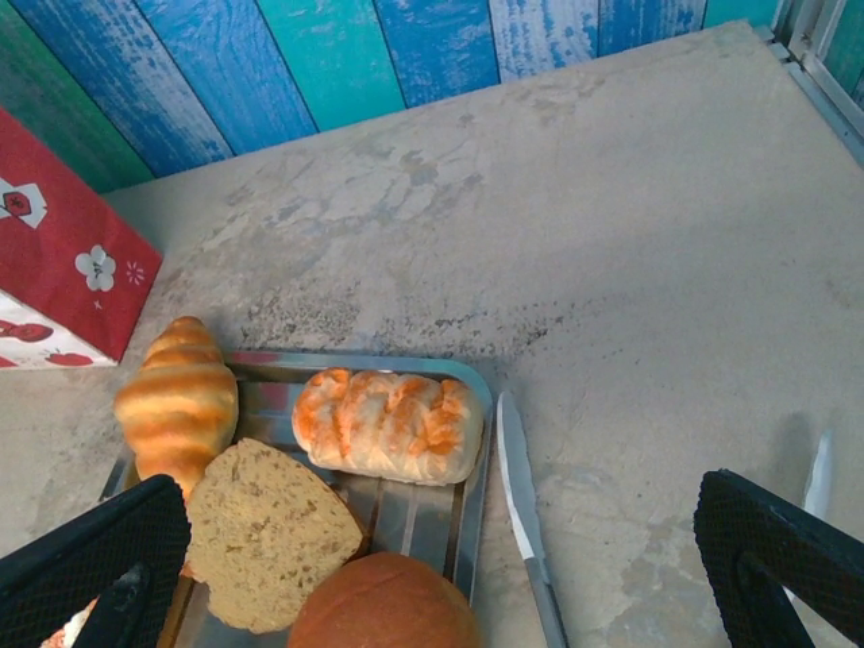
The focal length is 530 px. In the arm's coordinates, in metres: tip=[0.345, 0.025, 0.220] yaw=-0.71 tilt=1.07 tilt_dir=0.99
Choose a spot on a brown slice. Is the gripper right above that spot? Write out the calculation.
Brown slice: at (267, 531)
Spot straight below the gripper: (537, 603)
Error right in the picture ~ -0.147 m
Error up in the picture ~ 0.037 m
Picture right, in the arm's axes = (cos(yaw), sin(yaw)) = (cos(-0.71), sin(-0.71)) = (0.758, -0.652)
Picture up, in the arm's axes = (-sin(yaw), cos(yaw)) = (0.652, 0.758)
Move = error right * picture right + error up * picture up = -0.147 * (0.758, -0.652) + 0.037 * (0.652, 0.758) = (-0.087, 0.124) m
New position = tip + move = (0.345, 0.025) + (-0.087, 0.124) = (0.258, 0.149) m
Length of the move = sqrt((-0.087)**2 + 0.124**2) = 0.151 m
Lined up (within 0.02 m)? 0.151 >= 0.02, so no
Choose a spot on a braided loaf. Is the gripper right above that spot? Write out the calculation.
Braided loaf: at (389, 425)
Spot straight below the gripper: (537, 603)
Error right in the picture ~ -0.067 m
Error up in the picture ~ 0.082 m
Picture right, in the arm's axes = (cos(yaw), sin(yaw)) = (cos(-0.71), sin(-0.71)) = (0.758, -0.652)
Picture up, in the arm's axes = (-sin(yaw), cos(yaw)) = (0.652, 0.758)
Move = error right * picture right + error up * picture up = -0.067 * (0.758, -0.652) + 0.082 * (0.652, 0.758) = (0.003, 0.106) m
New position = tip + move = (0.345, 0.025) + (0.003, 0.106) = (0.348, 0.131) m
Length of the move = sqrt(0.003**2 + 0.106**2) = 0.106 m
Lined up (within 0.02 m)? 0.106 >= 0.02, so no
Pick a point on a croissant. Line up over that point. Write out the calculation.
Croissant: at (176, 401)
Spot straight below the gripper: (537, 603)
Error right in the picture ~ -0.211 m
Error up in the picture ~ 0.112 m
Picture right, in the arm's axes = (cos(yaw), sin(yaw)) = (cos(-0.71), sin(-0.71)) = (0.758, -0.652)
Picture up, in the arm's axes = (-sin(yaw), cos(yaw)) = (0.652, 0.758)
Move = error right * picture right + error up * picture up = -0.211 * (0.758, -0.652) + 0.112 * (0.652, 0.758) = (-0.087, 0.222) m
New position = tip + move = (0.345, 0.025) + (-0.087, 0.222) = (0.258, 0.247) m
Length of the move = sqrt((-0.087)**2 + 0.222**2) = 0.238 m
Lined up to begin with (within 0.02 m)? 0.238 >= 0.02, so no
